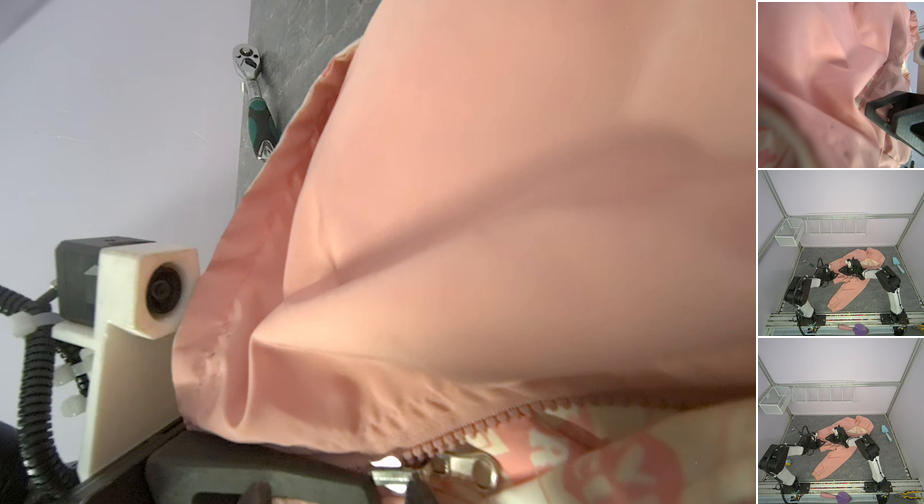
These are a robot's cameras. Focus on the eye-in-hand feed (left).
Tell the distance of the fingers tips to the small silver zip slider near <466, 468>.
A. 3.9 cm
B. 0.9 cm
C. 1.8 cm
A.
